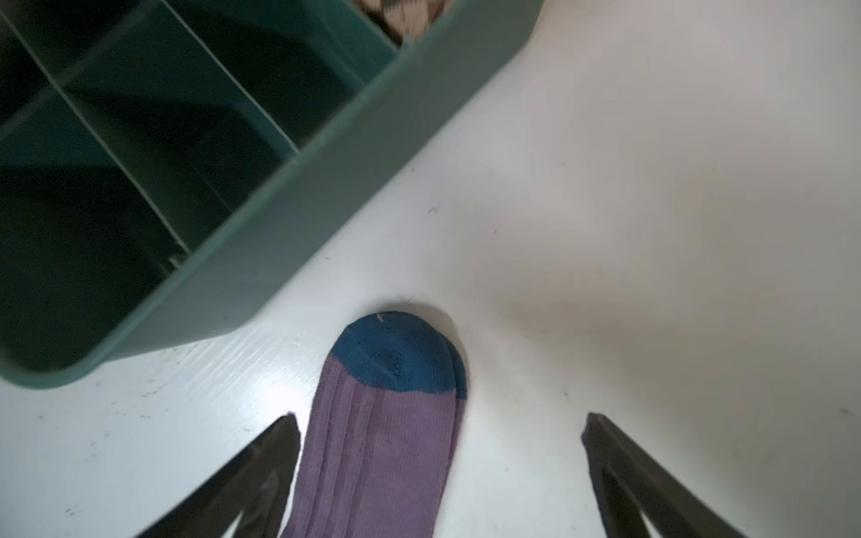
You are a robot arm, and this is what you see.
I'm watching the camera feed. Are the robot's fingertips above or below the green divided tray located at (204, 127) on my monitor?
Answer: below
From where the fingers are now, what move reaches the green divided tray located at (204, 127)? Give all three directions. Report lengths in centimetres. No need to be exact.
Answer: left 15; up 7; forward 15
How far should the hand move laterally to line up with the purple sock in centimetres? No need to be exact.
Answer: left 3
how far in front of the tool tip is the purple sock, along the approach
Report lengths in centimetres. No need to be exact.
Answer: 6
